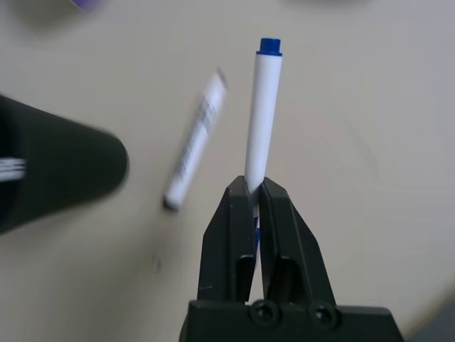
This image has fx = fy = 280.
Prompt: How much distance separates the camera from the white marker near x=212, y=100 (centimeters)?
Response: That's 22.6 centimeters.

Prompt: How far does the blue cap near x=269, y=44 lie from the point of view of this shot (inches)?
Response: About 4.0 inches.

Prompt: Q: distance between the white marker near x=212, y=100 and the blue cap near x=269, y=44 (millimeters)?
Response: Roughly 129 millimeters.

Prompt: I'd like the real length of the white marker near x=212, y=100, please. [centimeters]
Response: Roughly 12.1 centimeters at its longest.

